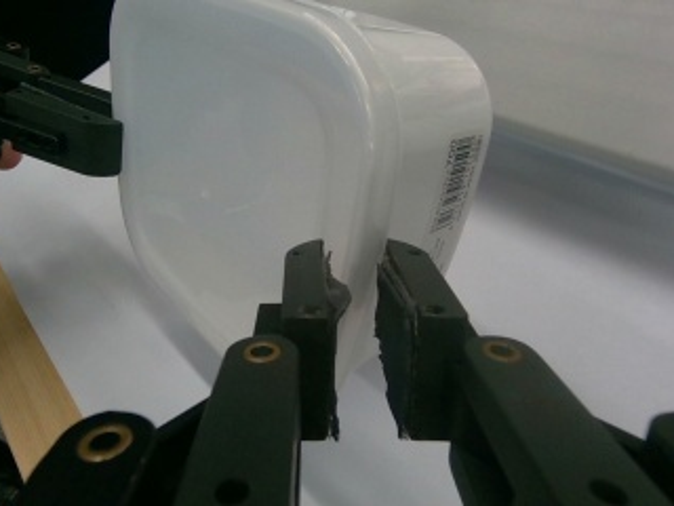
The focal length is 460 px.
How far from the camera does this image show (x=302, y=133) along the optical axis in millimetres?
115

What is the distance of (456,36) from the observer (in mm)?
299

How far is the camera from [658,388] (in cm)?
17.2

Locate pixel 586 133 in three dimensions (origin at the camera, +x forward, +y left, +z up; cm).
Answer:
(22.7, -12.0, 5.8)

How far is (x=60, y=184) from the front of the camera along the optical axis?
0.351 metres

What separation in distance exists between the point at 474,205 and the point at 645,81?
104mm

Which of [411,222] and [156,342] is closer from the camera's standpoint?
[411,222]

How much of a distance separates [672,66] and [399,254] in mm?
227

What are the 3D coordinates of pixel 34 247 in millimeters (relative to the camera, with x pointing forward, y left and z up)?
(314, 216, 4)

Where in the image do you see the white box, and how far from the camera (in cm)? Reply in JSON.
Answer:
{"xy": [289, 159], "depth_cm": 12.4}

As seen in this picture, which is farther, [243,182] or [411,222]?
[243,182]

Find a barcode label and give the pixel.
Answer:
(451, 184)

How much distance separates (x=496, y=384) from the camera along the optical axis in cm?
6.3

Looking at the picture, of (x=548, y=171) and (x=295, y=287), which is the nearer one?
(x=295, y=287)

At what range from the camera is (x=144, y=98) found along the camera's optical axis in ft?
0.555

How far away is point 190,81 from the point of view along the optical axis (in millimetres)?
150

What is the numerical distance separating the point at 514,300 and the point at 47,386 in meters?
0.268

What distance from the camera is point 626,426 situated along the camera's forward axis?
168mm

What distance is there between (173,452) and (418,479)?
0.140 meters
